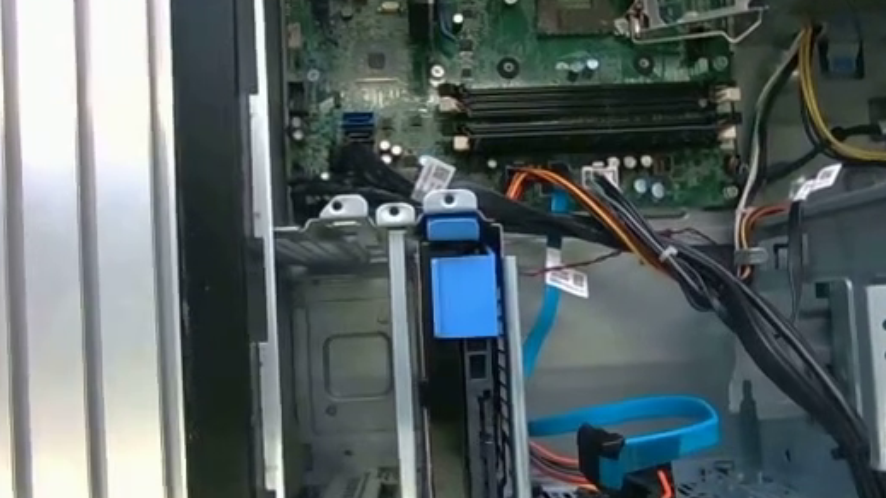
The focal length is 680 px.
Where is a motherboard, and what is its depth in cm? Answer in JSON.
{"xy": [495, 16], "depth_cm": 36.8}
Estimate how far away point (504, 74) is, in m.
0.366
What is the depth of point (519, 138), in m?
0.350
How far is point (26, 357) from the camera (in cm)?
36.3
